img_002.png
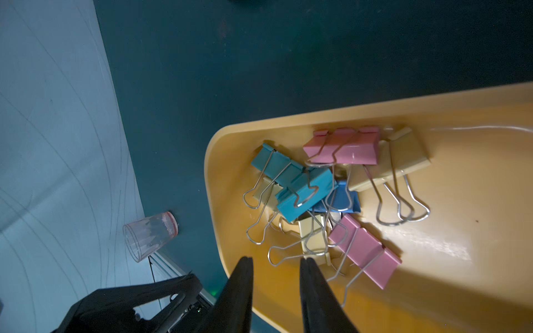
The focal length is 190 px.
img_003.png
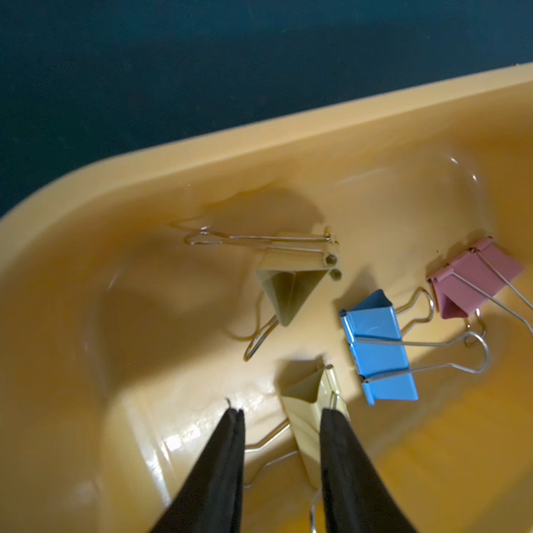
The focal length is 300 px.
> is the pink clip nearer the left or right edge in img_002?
right
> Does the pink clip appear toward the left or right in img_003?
right
